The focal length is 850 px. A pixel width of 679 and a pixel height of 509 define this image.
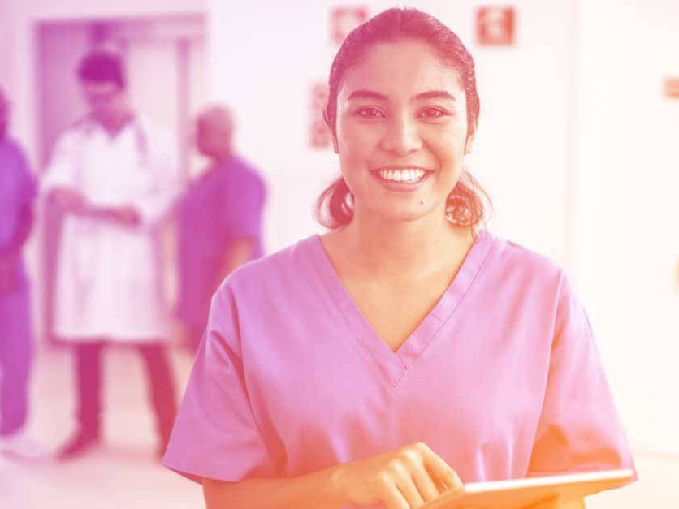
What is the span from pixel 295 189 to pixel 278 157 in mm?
148

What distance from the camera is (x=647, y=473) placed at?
2.92 meters

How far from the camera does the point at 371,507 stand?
1.02 m

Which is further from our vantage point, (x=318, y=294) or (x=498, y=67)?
(x=498, y=67)

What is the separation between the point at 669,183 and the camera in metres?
2.99

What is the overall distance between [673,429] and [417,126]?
2.49m

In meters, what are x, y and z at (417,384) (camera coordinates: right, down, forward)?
(0.09, 0.15, 0.98)

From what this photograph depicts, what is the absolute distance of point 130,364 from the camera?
4456mm

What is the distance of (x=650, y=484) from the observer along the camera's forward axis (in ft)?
9.22

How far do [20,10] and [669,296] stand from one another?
352cm

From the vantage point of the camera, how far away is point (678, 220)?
3.00 meters

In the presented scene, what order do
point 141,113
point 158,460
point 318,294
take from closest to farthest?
point 318,294 < point 158,460 < point 141,113

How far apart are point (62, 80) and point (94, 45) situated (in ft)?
0.92

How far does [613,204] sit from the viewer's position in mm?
3044

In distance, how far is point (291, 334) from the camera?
1.01 meters

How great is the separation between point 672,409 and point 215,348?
2.46 m

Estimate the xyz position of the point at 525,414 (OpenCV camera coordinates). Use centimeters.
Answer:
(21, 18, 99)

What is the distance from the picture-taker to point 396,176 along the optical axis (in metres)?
0.94

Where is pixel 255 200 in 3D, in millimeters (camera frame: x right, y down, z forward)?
(-272, -173, 2745)

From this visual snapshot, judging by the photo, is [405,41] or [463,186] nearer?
[405,41]

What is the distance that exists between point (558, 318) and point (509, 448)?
0.54 ft

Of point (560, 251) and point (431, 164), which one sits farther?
point (560, 251)

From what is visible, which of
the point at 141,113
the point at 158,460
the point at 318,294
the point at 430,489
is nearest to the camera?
the point at 430,489
